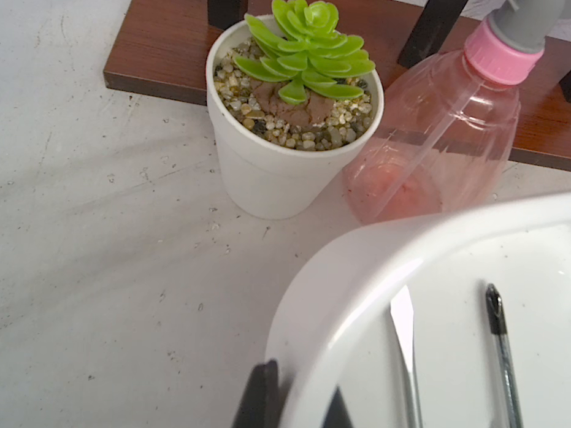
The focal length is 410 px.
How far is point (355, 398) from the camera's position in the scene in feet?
0.507

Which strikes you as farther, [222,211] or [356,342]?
[222,211]

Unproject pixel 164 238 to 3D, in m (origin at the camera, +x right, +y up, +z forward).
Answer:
(-0.071, -0.012, 0.250)

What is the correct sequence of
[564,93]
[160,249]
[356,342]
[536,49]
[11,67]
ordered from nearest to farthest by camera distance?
[356,342] → [536,49] → [160,249] → [11,67] → [564,93]

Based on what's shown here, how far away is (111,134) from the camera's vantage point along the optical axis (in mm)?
273

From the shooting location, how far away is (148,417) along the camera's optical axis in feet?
0.696

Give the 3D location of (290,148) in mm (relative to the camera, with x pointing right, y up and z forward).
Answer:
(3, 31, 203)

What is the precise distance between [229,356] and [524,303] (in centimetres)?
14.5

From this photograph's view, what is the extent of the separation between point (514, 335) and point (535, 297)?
0.018 metres

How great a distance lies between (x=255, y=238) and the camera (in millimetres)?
261

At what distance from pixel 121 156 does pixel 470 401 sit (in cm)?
22.8

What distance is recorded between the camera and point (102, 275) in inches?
9.26

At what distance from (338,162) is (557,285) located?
0.359 feet

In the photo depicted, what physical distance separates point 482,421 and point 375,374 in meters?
0.053

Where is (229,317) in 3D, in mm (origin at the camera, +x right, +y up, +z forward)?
(-31, -52, 238)

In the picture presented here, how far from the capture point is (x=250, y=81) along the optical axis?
0.206 m

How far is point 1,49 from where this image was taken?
28.5 cm

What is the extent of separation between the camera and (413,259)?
0.083 metres

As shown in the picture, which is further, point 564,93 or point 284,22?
point 564,93

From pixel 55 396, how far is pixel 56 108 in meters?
0.164

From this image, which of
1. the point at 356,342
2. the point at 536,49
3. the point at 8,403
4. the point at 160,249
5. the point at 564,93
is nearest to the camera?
the point at 356,342

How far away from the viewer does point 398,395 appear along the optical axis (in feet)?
0.531

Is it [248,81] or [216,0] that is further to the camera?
[216,0]
